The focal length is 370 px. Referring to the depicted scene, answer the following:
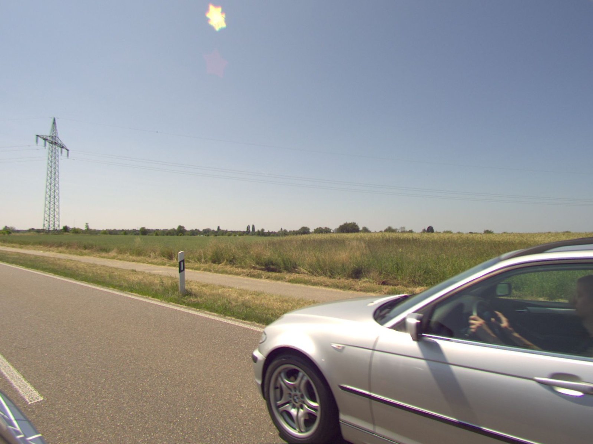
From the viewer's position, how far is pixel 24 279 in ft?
37.3

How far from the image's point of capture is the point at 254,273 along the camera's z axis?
1447 cm

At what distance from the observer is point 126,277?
11.9 m

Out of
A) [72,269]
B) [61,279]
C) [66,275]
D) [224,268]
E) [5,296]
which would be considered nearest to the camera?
[5,296]

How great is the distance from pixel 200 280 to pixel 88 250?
21.6 m

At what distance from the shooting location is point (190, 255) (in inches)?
804

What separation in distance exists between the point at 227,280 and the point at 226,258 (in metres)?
4.01

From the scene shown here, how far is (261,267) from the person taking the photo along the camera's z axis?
51.1 ft

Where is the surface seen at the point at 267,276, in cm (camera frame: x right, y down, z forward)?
(-118, 198, 1384)

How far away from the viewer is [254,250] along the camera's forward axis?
18679 millimetres

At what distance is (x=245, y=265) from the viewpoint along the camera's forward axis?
1657 cm

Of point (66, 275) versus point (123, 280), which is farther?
point (66, 275)

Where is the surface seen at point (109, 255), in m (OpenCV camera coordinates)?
(-13.38, 2.33, 26.13)

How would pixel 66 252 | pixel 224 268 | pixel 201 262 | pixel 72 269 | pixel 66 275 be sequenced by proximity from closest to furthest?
pixel 66 275
pixel 72 269
pixel 224 268
pixel 201 262
pixel 66 252

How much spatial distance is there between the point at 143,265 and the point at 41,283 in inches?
361

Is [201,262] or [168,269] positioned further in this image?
[201,262]

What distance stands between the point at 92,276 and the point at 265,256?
20.9ft

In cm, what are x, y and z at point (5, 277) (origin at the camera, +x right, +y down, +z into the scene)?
(-942, 174, 1186)

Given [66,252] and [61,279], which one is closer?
[61,279]

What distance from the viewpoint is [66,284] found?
1040 centimetres

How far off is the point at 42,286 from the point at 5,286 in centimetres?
110

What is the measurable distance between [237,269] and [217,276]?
2161 millimetres

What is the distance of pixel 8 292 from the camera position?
29.4ft
